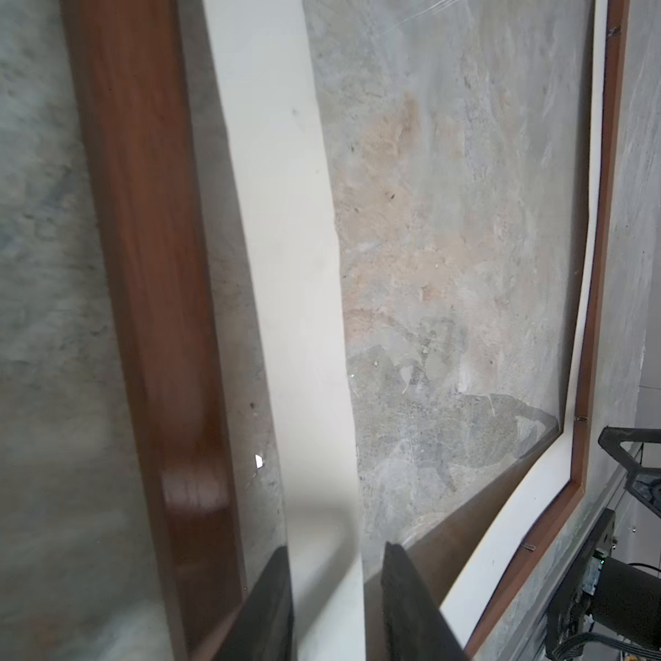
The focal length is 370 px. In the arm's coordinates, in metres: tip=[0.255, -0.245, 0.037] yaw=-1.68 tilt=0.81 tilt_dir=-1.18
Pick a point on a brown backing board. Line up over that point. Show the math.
Brown backing board: at (124, 42)
Spot straight below the gripper: (335, 561)
Gap right in the image ≈ -0.038 m
Gap up in the image ≈ 0.108 m
Image right, in the arm's axes = (cos(yaw), sin(yaw)) = (cos(-1.68), sin(-1.68)) = (-0.109, -0.994)
Image up, in the arm's axes = (-sin(yaw), cos(yaw)) = (0.994, -0.109)
Move = gap right × image right + gap up × image up = -0.038 × (-0.109, -0.994) + 0.108 × (0.994, -0.109) = (0.111, 0.026) m
New position = tip + move = (0.255, -0.245) + (0.111, 0.026) = (0.366, -0.219) m
Length of the move = √(0.111² + 0.026²) = 0.114 m
Lined up before the move (within 0.02 m)? 0.114 ≥ 0.02, so no
